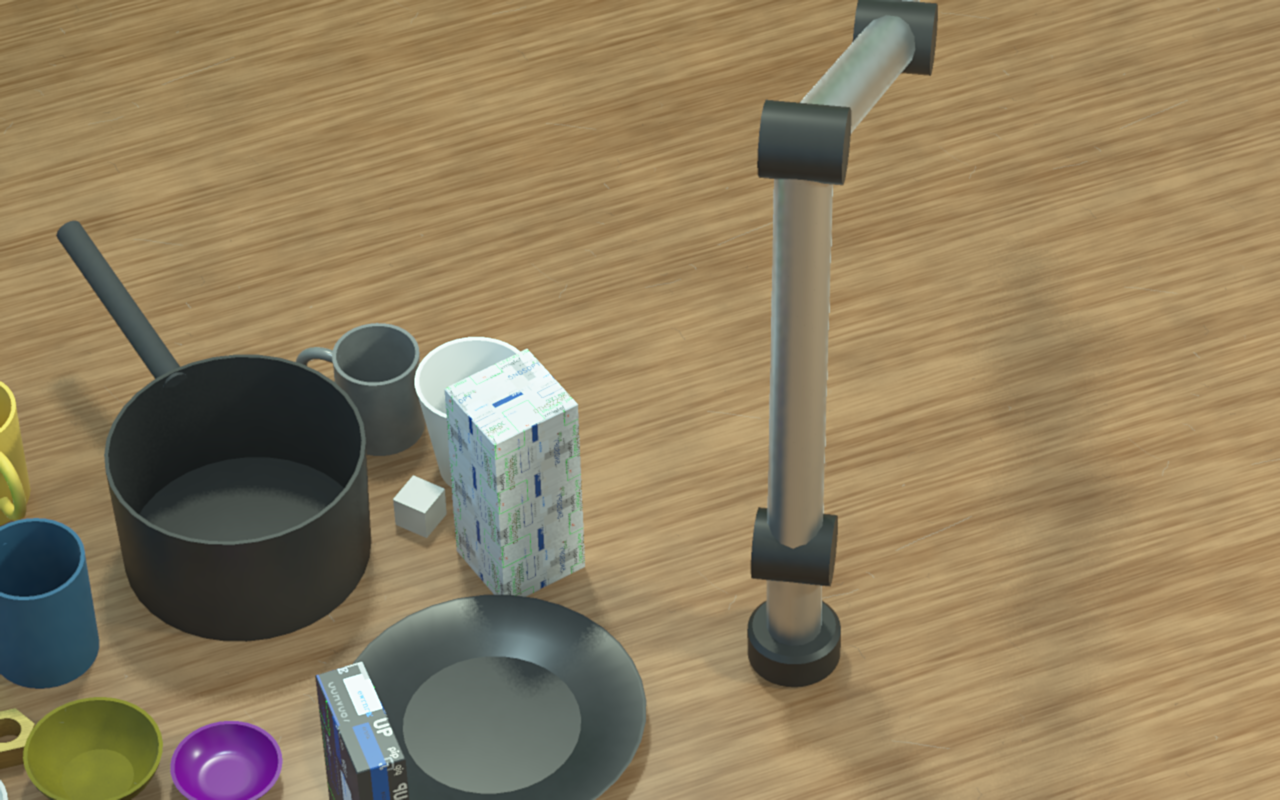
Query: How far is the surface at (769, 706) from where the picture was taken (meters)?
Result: ~3.39 meters.
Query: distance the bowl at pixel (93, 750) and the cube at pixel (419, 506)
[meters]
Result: ~0.33 meters.
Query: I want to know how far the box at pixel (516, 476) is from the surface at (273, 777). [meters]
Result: ~0.29 meters.
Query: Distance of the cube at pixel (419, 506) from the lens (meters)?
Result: ~3.50 meters.
